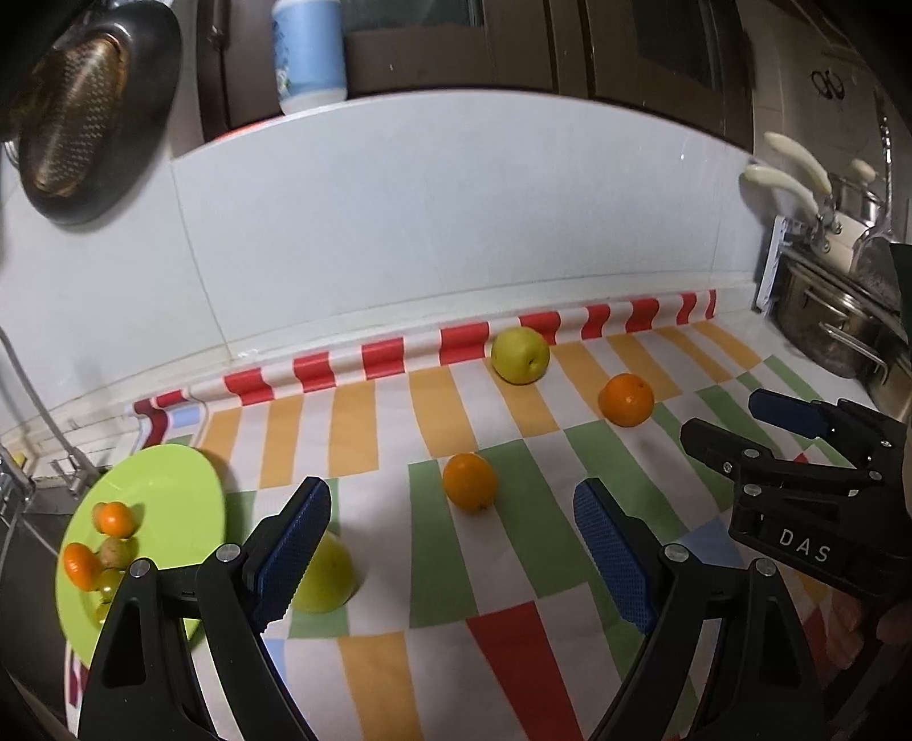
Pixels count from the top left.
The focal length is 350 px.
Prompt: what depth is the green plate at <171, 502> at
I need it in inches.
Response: 8.1 in

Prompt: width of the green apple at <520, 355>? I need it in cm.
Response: 5.0 cm

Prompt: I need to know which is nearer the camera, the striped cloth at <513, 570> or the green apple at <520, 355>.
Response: The striped cloth

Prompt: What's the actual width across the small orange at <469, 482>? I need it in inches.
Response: 1.2 in

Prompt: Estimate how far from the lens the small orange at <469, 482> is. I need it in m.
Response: 0.197 m

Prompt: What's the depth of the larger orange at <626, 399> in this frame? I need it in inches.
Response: 9.3 in

